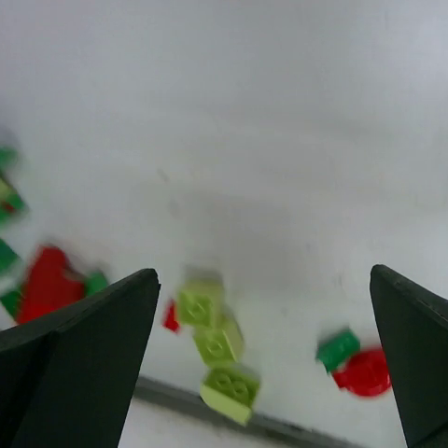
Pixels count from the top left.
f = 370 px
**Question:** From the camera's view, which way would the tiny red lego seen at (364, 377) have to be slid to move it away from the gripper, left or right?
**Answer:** Right

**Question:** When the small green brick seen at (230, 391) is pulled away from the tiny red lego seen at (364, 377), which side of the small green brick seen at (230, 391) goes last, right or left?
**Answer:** Right

